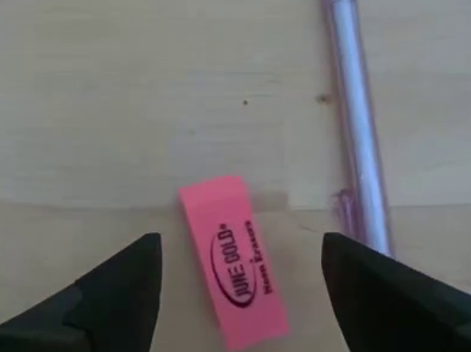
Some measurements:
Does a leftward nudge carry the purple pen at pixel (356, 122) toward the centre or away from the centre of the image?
toward the centre

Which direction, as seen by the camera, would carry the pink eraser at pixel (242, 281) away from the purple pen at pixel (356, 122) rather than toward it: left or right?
left

